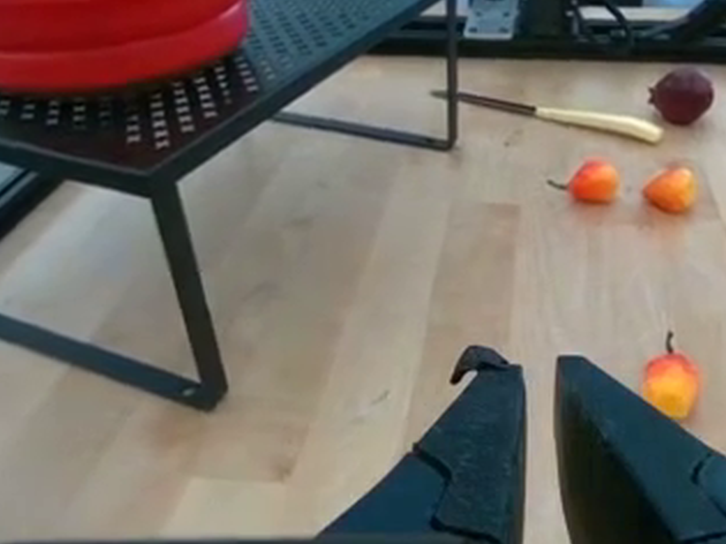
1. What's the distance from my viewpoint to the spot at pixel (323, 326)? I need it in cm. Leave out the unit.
42.8
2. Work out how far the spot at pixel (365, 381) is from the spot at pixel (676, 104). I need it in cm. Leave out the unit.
37.5
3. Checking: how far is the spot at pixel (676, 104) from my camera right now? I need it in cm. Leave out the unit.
58.3
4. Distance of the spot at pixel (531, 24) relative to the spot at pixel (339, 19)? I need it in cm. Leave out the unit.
35.6
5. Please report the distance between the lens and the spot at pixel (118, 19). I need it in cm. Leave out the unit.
32.4
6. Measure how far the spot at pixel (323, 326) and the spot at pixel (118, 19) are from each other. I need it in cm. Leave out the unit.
18.9
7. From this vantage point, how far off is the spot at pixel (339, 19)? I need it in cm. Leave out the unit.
44.2
